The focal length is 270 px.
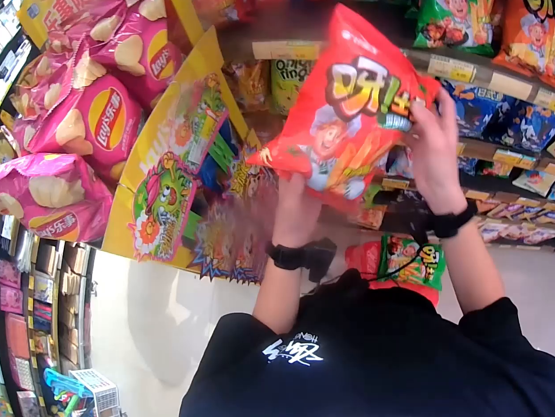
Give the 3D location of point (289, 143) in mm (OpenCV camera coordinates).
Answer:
(13, -72, 299)

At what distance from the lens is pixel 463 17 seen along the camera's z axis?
0.263m

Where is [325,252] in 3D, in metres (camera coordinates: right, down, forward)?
(0.070, 0.065, 0.394)

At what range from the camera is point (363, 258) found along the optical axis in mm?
1012

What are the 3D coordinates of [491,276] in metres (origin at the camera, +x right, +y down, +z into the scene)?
(0.286, 0.100, 0.280)

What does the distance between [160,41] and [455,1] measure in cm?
41.3

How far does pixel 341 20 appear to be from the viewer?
0.234 meters

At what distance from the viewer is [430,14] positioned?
287 millimetres

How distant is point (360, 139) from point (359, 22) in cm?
13.4

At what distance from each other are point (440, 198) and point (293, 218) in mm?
191

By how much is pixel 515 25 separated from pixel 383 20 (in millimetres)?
275

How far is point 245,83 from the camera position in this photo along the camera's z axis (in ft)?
1.913

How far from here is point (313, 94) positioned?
0.957 ft

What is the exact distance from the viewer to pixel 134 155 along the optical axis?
0.976 feet

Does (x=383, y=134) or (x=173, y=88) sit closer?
(x=383, y=134)

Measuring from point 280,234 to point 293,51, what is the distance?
0.298 m

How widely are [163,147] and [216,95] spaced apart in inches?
5.31

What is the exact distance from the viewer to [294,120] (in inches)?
12.27

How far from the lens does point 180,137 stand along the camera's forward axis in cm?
37.4
